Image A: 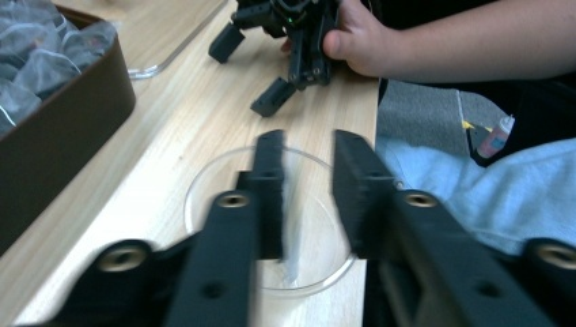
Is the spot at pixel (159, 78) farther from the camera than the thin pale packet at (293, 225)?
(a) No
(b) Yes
(b) Yes
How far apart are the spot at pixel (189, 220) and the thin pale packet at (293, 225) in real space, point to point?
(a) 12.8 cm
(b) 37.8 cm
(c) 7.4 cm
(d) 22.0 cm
(c) 7.4 cm
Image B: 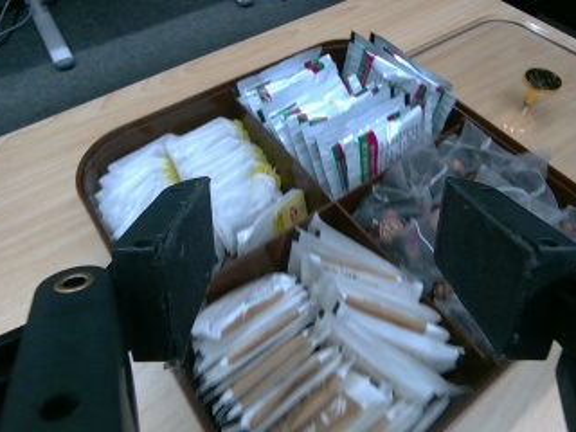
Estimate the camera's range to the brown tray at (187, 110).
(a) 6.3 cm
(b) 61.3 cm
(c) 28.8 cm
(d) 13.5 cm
(c) 28.8 cm
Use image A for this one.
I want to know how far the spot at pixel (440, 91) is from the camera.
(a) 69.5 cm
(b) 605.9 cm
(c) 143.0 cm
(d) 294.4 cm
(c) 143.0 cm
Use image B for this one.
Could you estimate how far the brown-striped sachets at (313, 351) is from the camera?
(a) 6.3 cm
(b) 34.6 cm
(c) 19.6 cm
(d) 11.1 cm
(c) 19.6 cm
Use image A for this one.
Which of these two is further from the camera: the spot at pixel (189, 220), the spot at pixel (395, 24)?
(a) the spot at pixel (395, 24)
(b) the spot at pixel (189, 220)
(a) the spot at pixel (395, 24)
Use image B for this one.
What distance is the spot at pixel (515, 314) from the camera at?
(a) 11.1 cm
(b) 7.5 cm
(b) 7.5 cm
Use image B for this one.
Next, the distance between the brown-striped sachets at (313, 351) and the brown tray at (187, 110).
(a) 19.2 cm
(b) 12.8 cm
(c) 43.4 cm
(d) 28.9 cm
(a) 19.2 cm
